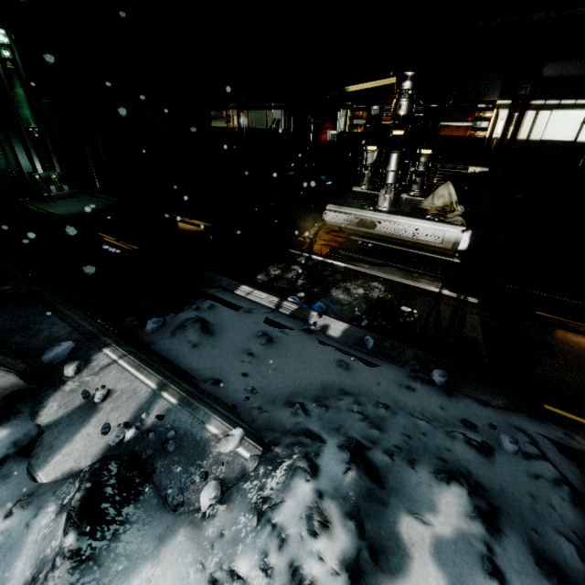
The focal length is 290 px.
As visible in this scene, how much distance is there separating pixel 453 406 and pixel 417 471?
1.01 m

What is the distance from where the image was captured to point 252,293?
3926 mm

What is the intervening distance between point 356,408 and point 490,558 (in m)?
1.05

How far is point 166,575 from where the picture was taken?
3.71 feet

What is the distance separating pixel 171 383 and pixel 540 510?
2.34m

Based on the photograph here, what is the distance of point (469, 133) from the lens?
6.25 meters

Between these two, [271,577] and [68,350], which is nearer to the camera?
[271,577]

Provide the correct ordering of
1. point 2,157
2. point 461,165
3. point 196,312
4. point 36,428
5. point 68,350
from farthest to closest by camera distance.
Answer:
point 2,157
point 461,165
point 196,312
point 68,350
point 36,428

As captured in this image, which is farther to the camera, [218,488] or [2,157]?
[2,157]

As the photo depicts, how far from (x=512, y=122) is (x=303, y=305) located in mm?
5854

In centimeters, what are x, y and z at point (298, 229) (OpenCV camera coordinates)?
(13, -132, 618)

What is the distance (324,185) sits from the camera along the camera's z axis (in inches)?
341

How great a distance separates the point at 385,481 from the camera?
1475 mm

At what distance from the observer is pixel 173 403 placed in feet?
6.24

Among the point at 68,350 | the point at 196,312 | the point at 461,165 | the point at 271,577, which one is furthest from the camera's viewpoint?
the point at 461,165

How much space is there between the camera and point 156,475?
4.98 ft

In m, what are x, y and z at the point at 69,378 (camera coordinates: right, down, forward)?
(-1.57, 0.61, 2.06)

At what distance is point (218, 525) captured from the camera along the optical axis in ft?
4.14

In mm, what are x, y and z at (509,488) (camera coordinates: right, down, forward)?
(1268, 1145, 1708)

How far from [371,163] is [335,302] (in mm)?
3791

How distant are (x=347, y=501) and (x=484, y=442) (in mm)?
1265

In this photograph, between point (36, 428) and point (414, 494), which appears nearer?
point (414, 494)

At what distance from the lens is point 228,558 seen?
3.70ft
